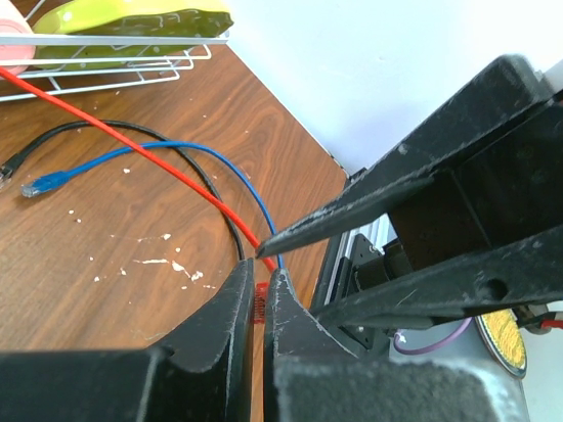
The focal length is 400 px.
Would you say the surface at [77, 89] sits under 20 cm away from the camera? Nope.
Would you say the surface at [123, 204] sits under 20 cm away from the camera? Nope.
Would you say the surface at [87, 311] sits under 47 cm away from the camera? Yep.
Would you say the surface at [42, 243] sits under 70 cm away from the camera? Yep.
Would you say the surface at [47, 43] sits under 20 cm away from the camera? Nope.
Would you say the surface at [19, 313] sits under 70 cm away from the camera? Yep.
